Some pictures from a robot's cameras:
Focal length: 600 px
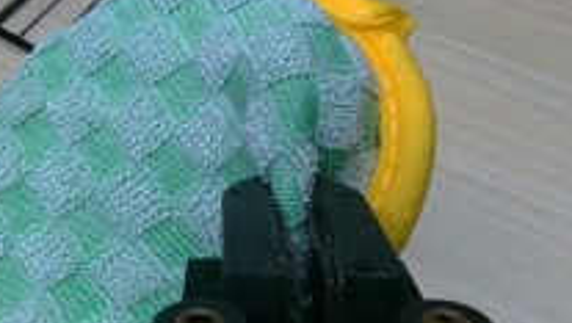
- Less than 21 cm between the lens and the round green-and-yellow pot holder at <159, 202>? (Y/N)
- Y
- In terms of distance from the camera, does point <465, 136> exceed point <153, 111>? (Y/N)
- Y
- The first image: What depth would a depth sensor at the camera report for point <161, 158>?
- approx. 12.1 cm
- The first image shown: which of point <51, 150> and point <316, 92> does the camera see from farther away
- point <51, 150>
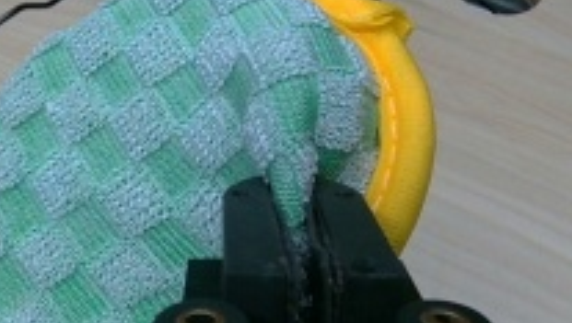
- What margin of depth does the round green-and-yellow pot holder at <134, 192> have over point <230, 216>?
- approx. 2.9 cm
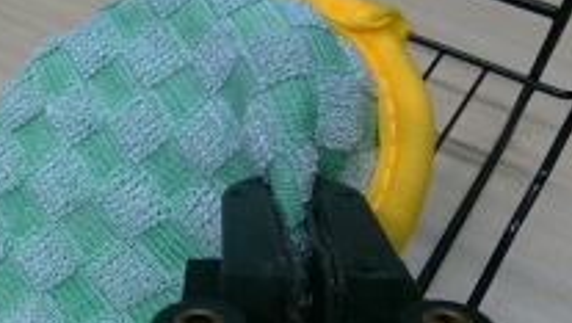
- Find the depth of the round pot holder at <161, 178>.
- approx. 11.8 cm
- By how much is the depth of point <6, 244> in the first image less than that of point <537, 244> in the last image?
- 9.4 cm
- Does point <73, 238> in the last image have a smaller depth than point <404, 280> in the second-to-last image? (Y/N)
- N
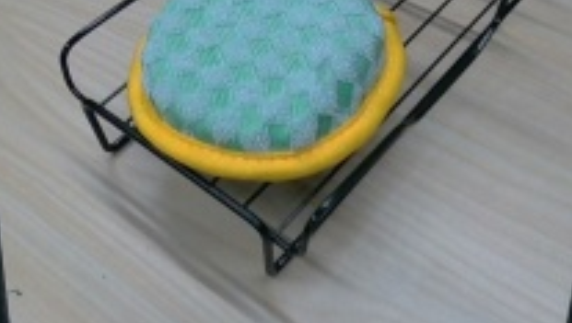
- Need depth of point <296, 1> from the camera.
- approx. 26.3 cm
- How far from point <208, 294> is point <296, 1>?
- approx. 13.2 cm
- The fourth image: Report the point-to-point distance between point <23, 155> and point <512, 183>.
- approx. 24.0 cm
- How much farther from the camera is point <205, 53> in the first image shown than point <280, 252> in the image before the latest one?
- 4.2 cm
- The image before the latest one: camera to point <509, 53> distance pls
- approx. 28.8 cm
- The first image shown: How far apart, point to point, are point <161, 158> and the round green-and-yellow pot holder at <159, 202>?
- approx. 0.9 cm
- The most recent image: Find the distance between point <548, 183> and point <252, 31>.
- approx. 15.2 cm
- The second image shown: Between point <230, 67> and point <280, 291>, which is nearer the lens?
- point <280, 291>
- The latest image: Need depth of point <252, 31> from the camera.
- approx. 25.4 cm
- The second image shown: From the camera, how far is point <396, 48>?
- approx. 15.1 cm
